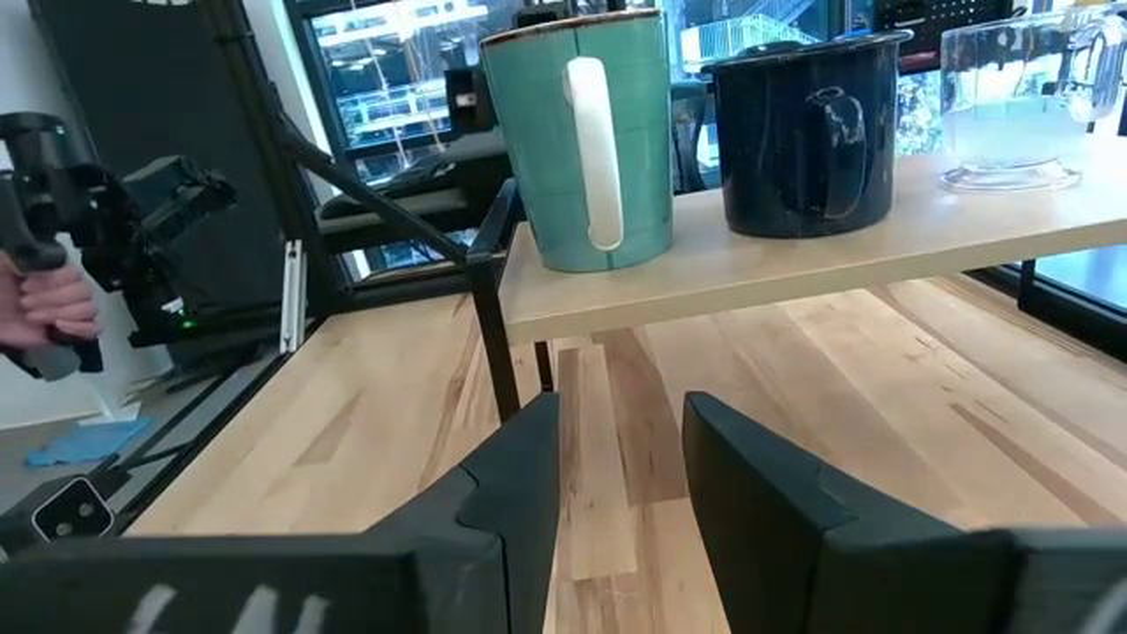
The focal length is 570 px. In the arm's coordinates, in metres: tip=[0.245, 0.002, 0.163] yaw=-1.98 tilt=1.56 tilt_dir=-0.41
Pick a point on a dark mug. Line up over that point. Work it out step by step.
Dark mug: at (802, 141)
Going straight down, the gripper lands: below the image
Error right in the image: about 0.100 m
Error up in the image: about 0.183 m
Image right, in the arm's axes = (cos(yaw), sin(yaw)) = (cos(-1.98), sin(-1.98)) = (-0.398, -0.917)
Image up, in the arm's axes = (-sin(yaw), cos(yaw)) = (0.917, -0.398)
Move = error right * image right + error up * image up = 0.100 * (-0.398, -0.917) + 0.183 * (0.917, -0.398) = (0.128, -0.165) m
Goal = tip + move = (0.245, 0.002) + (0.128, -0.165) = (0.373, -0.163) m
Length of the move = sqrt(0.128^2 + (-0.165)^2) = 0.209 m
Lined up before the move (within 0.02 m)? 0.209 >= 0.02, so no
